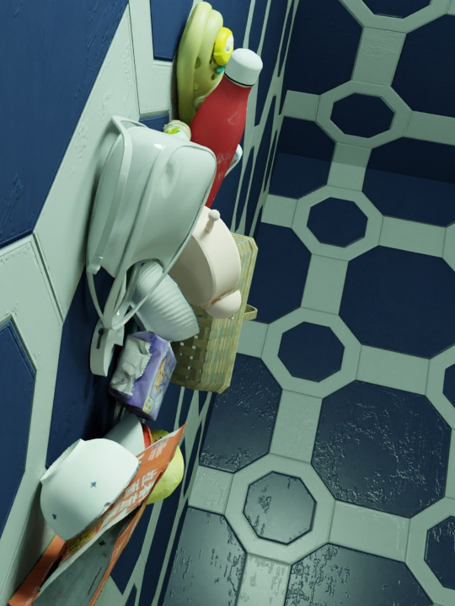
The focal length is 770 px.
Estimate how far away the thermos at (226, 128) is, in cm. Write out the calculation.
Edge pixels: (261, 60), (205, 204)
Physical size across the line of sight ≈ 20.9 cm
Apparent size = √((261 − 205)² + (204 − 60)²) = 155 px
Depth = focal length × physical size / apparent size = 770 × 20.9 / 155 = 103.8 cm
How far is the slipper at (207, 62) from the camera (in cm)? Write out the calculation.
Edge pixels: (218, 11), (181, 121)
Physical size across the line of sight ≈ 15.8 cm
Apparent size = √((218 − 181)² + (121 − 11)²) = 116 px
Depth = focal length × physical size / apparent size = 770 × 15.8 / 116 = 104.9 cm
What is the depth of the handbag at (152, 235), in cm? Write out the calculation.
Edge pixels: (164, 132), (111, 329)
Physical size across the line of sight ≈ 21.9 cm
Apparent size = √((164 − 111)² + (329 − 132)²) = 204 px
Depth = focal length × physical size / apparent size = 770 × 21.9 / 204 = 82.7 cm
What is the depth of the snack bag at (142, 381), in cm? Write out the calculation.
Edge pixels: (157, 334), (129, 410)
Physical size across the line of sight ≈ 10.6 cm
Apparent size = √((157 − 129)² + (410 − 334)²) = 81 px
Depth = focal length × physical size / apparent size = 770 × 10.6 / 81 = 100.8 cm
